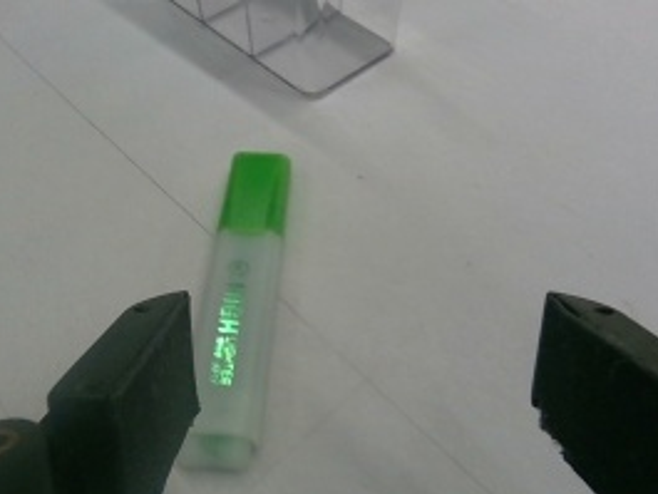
In the real world, how wide is the green-capped highlighter in mm? Number only.
=> 23
Could you estimate how far the green-capped highlighter is from the camera in mm? Number only.
=> 169
